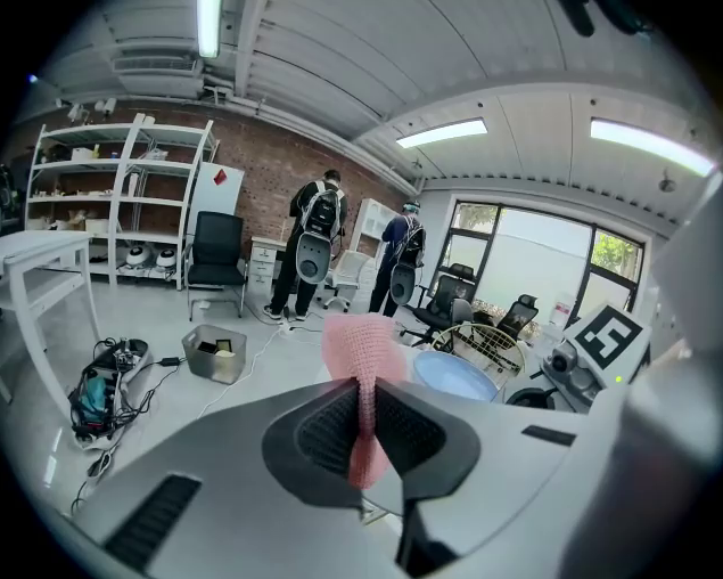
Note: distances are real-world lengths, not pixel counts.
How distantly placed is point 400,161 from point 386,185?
56.2cm

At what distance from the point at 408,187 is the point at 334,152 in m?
1.576

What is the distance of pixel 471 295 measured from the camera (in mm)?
2776

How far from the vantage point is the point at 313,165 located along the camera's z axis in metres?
2.391

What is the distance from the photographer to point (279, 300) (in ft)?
5.398

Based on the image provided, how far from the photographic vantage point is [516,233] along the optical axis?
2229 millimetres

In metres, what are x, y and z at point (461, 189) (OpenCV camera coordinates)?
(1.909, -1.915, 2.751)

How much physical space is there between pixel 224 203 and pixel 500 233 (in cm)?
404.5

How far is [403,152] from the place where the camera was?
2522 millimetres

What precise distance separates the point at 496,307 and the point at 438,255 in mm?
1422

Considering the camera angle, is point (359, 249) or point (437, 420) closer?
point (437, 420)

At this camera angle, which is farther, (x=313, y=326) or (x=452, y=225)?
(x=452, y=225)

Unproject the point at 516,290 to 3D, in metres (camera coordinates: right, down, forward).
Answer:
(2.505, 0.004, 2.227)

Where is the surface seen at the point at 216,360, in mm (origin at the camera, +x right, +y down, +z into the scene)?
(-782, 383, 731)

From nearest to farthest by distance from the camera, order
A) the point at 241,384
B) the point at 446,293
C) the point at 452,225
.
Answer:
the point at 241,384 < the point at 446,293 < the point at 452,225

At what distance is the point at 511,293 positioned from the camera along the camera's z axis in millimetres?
2285

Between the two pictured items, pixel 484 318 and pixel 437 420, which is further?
pixel 484 318

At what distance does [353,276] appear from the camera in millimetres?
2438

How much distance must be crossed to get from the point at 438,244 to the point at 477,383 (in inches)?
126.92

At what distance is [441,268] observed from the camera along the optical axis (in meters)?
3.297

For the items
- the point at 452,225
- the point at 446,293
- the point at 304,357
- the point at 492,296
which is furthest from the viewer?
the point at 452,225

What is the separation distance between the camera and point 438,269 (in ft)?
10.873

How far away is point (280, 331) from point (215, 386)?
0.791m
